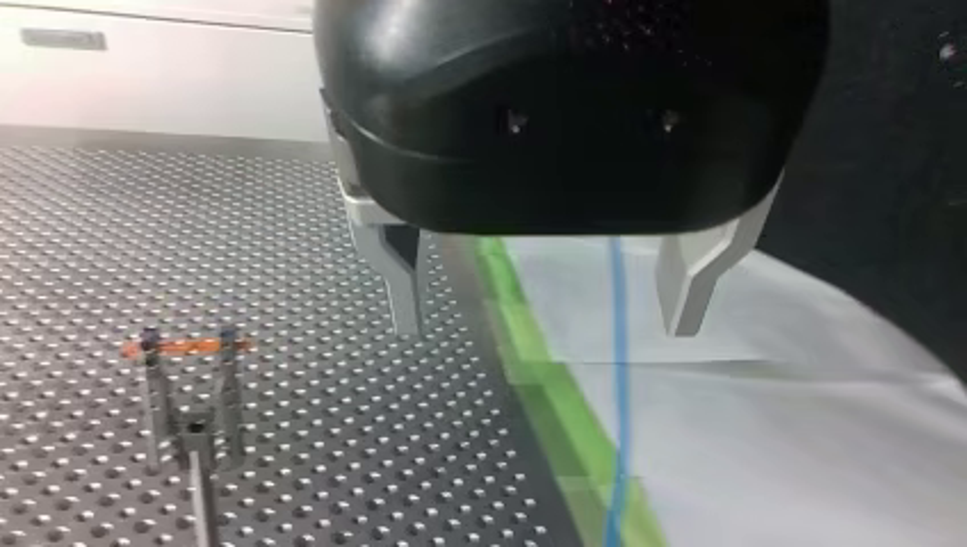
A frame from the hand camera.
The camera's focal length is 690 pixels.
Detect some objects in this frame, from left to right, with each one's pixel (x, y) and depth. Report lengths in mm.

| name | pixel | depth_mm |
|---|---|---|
| orange stick | [197, 345] | 244 |
| green tape | [575, 445] | 465 |

